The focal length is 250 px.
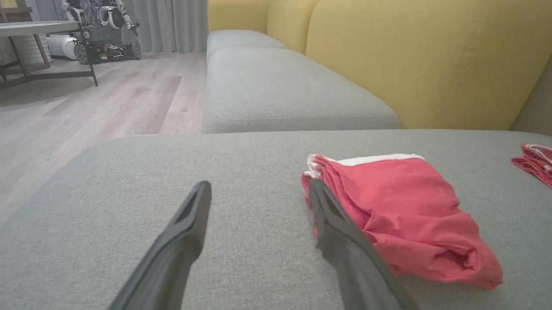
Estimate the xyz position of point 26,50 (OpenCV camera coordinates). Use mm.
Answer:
(-2378, -1005, 2141)

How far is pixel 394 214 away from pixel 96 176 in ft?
1.22

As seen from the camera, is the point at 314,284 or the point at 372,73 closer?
the point at 314,284

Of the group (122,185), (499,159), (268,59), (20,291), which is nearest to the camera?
(20,291)

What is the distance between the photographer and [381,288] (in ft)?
0.20

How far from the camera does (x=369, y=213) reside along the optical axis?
0.660ft

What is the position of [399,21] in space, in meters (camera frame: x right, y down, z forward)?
(0.382, -0.418, 0.806)

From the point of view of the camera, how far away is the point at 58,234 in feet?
0.78

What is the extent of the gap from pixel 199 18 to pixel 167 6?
0.41m

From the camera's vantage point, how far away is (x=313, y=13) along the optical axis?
1466 millimetres

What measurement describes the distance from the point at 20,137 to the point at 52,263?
1.40 m

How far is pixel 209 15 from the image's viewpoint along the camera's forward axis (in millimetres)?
2614

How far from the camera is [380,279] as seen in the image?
63mm

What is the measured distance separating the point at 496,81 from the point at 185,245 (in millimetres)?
849

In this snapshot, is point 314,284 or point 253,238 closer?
point 314,284

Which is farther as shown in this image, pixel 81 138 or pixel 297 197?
pixel 81 138

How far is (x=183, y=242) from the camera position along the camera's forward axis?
0.07 meters

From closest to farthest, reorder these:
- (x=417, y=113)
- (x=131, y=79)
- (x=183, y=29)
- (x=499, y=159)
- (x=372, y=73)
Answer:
(x=499, y=159) → (x=417, y=113) → (x=372, y=73) → (x=131, y=79) → (x=183, y=29)

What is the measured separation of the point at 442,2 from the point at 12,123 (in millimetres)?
1984

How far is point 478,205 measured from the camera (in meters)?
0.31

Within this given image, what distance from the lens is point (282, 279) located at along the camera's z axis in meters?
0.21

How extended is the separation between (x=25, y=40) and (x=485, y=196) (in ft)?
11.07

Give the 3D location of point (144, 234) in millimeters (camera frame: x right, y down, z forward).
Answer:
(-135, 82, 241)
